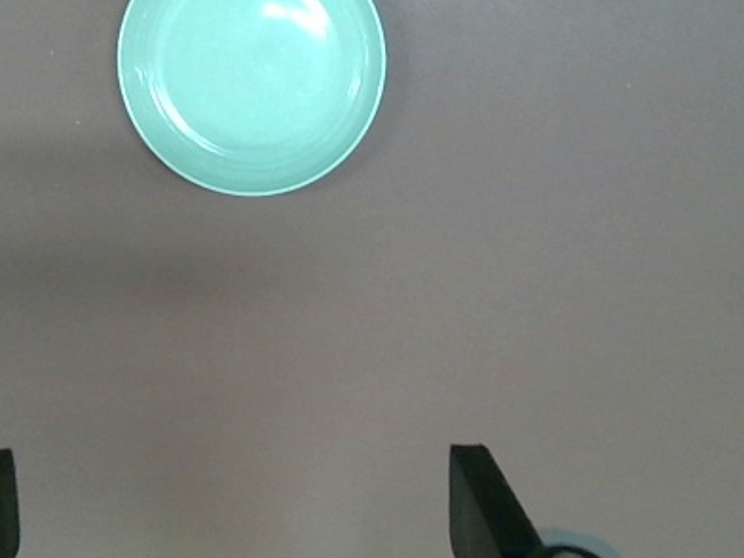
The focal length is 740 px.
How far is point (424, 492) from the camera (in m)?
0.628
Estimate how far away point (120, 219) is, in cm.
59.1
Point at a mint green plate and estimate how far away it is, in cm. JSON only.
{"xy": [249, 52], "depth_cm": 55.9}
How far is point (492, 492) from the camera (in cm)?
12.6
